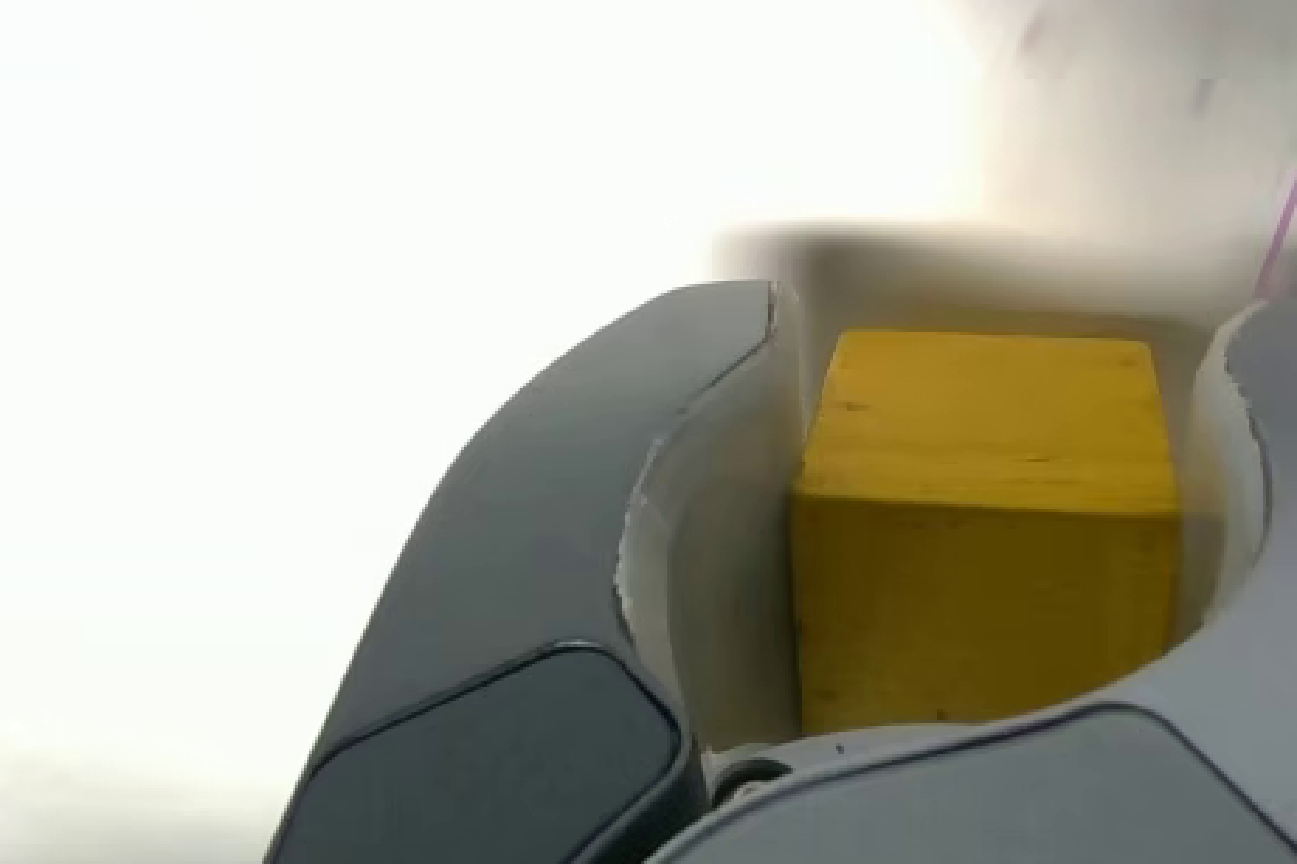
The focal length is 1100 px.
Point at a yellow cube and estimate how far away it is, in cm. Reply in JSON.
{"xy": [986, 533], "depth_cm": 11.1}
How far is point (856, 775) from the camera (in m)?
0.060
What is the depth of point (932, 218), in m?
0.153
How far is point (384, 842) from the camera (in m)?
0.064
